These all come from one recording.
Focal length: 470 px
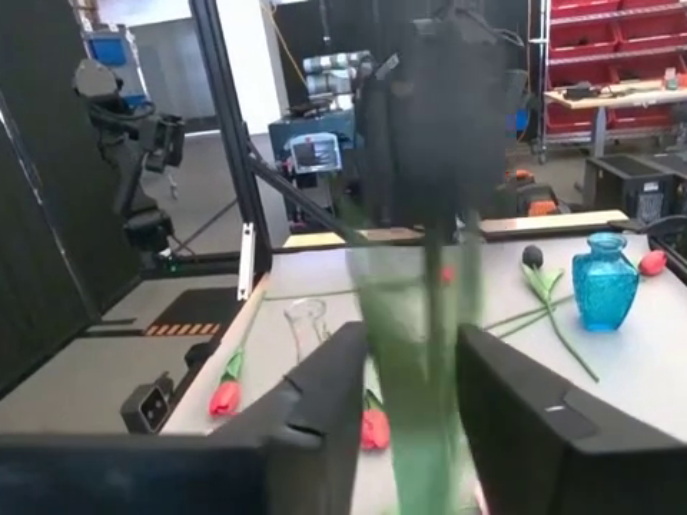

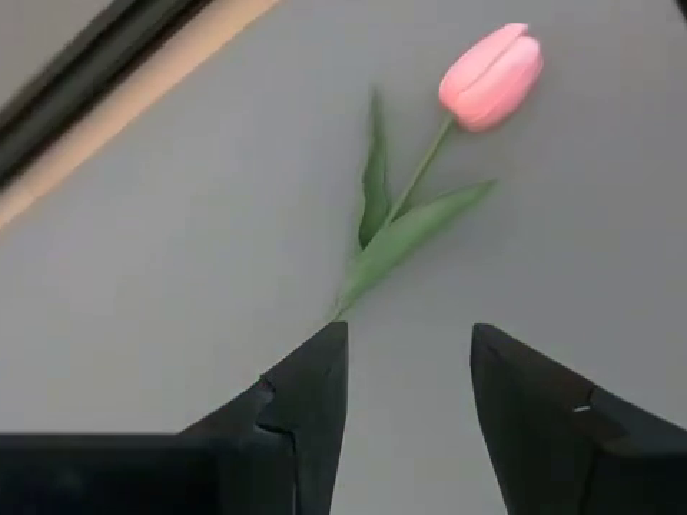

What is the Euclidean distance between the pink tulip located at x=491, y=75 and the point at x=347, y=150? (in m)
Approximately 0.07m

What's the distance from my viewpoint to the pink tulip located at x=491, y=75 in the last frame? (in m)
Approximately 0.19m

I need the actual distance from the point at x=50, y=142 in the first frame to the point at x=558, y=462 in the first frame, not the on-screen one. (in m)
Approximately 2.93m

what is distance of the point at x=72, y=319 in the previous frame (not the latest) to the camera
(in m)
Approximately 2.55m

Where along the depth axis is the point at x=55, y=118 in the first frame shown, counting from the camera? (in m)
Approximately 2.51m

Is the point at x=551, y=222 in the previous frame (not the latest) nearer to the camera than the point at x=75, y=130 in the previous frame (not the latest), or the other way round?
The point at x=551, y=222 in the previous frame (not the latest)

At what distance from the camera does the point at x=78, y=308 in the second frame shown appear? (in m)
Approximately 0.27m

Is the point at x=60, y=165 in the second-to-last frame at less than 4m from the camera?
Yes

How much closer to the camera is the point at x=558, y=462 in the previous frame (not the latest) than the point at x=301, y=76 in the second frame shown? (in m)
0.16m

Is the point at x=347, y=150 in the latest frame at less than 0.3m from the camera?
Yes

